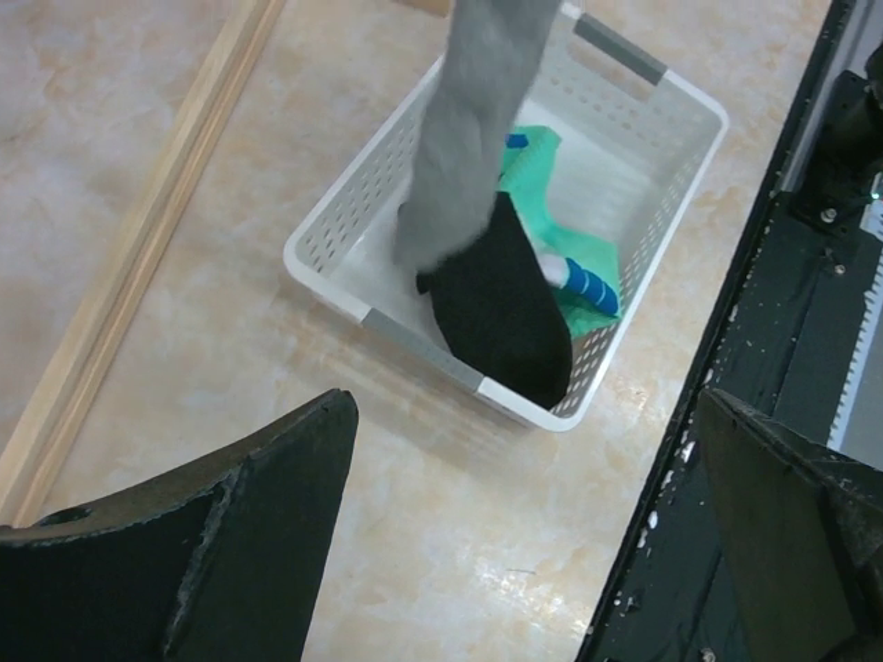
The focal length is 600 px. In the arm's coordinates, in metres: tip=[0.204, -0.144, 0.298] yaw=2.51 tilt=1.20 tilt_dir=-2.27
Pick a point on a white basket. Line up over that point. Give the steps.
White basket: pixel (638, 124)
Going straight down, the gripper lands at: (451, 488)
Offset right in the picture: about 0.142 m
Offset up in the picture: about 0.299 m
Picture right, in the arm's axes = (cos(yaw), sin(yaw)) = (cos(2.51), sin(2.51)) = (-0.807, 0.590)
Picture up, in the arm's axes = (-sin(yaw), cos(yaw)) = (-0.590, -0.807)
Move = offset right * picture right + offset up * picture up = 0.142 * (-0.807, 0.590) + 0.299 * (-0.590, -0.807) = (-0.291, -0.158) m
New position = tip + move = (0.204, -0.144) + (-0.291, -0.158) = (-0.087, -0.302) m
Distance to move = sqrt((-0.291)^2 + (-0.158)^2) = 0.331 m
Lined up already (within 0.02 m)? 0.331 >= 0.02, so no
